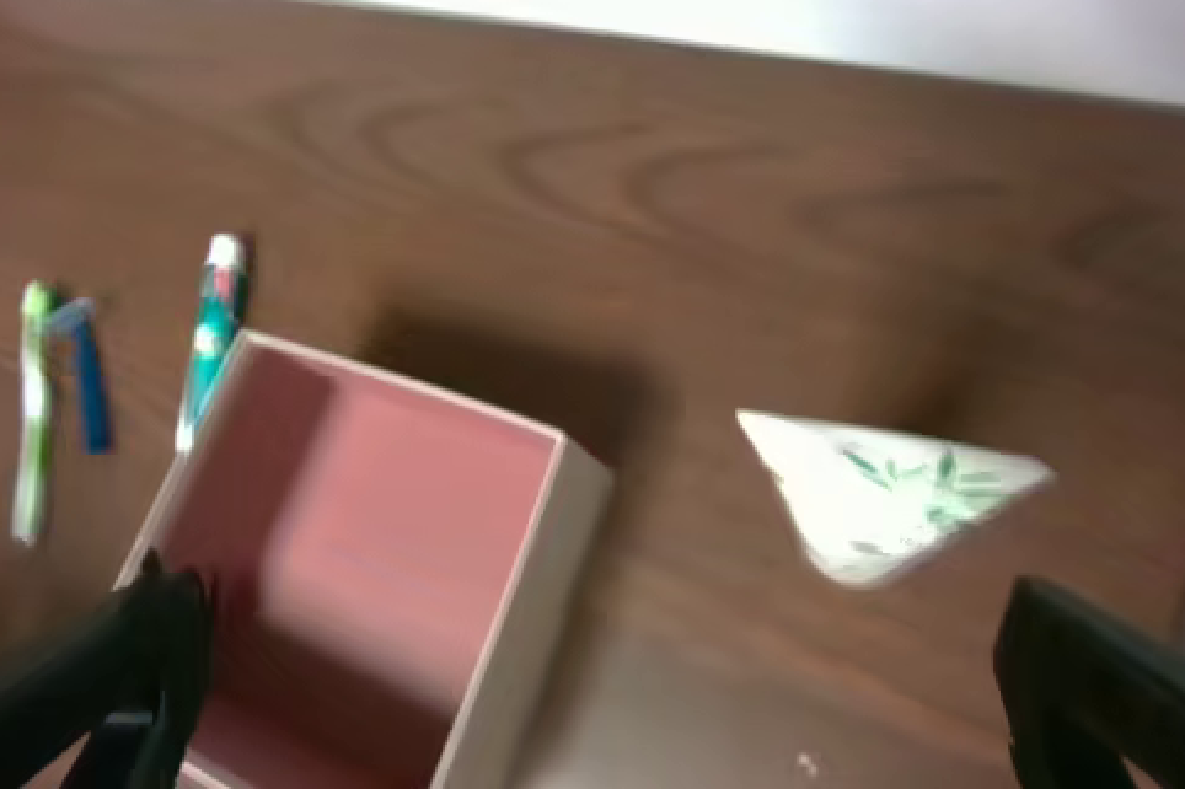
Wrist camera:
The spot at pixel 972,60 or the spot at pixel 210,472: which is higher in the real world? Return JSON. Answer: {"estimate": "spot at pixel 210,472"}
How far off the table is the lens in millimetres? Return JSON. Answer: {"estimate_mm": 421}
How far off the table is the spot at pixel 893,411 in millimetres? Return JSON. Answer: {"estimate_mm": 0}
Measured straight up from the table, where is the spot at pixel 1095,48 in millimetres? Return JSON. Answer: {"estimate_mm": 41}
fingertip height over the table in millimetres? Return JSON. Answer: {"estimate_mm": 323}
